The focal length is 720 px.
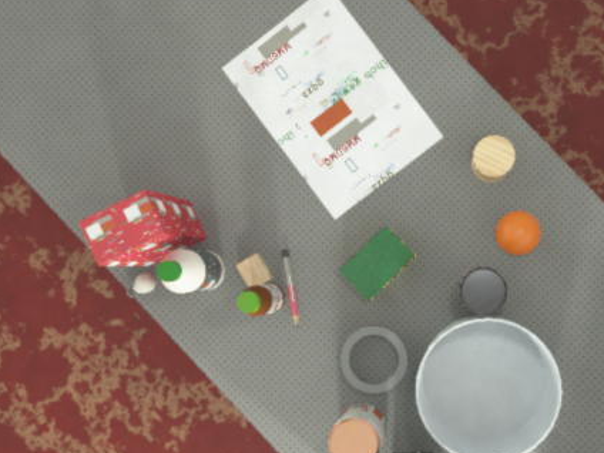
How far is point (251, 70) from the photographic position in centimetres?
116.0

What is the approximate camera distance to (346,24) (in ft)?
3.719

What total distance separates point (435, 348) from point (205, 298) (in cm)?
36.8

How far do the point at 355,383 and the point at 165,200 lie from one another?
1.268 feet

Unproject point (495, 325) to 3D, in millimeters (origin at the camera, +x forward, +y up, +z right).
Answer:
(1059, -150, 293)

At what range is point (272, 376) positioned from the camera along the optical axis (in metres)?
1.128

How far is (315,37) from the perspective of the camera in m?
1.142

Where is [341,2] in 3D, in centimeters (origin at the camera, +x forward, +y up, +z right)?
(113.8, 34.7, 6.3)

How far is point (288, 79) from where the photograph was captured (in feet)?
3.765

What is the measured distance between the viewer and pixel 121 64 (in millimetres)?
1203

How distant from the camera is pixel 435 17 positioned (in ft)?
5.624

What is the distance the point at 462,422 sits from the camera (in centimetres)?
106.1

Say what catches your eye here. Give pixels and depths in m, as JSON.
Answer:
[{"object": "bottle", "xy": [261, 299], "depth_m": 1.022}]
